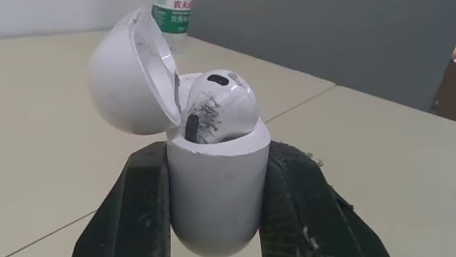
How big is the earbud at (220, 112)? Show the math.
Actual size ≈ 1.4 cm
Edges: (220, 70), (220, 142)
Apparent size = 142 - 70 = 72 px
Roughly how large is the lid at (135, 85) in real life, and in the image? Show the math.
Actual size ≈ 2.1 cm
Edges: (112, 30), (155, 132)
Apparent size = √((155 - 112)² + (132 - 30)²) = 111 px
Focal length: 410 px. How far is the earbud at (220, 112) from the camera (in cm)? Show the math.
Distance = focal length × actual size / apparent size = 410 × 1.4 / 72 = 8.0 cm
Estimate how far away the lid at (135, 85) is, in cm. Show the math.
Distance = focal length × actual size / apparent size = 410 × 2.1 / 111 = 7.8 cm
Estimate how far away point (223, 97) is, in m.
0.076
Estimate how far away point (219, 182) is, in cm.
7.5
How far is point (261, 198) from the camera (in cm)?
8.1
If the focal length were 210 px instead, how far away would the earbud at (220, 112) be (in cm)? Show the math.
Distance = focal length × actual size / apparent size = 210 × 1.4 / 72 = 4.1 cm
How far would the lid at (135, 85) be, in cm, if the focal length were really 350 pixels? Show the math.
Distance = focal length × actual size / apparent size = 350 × 2.1 / 111 = 6.6 cm
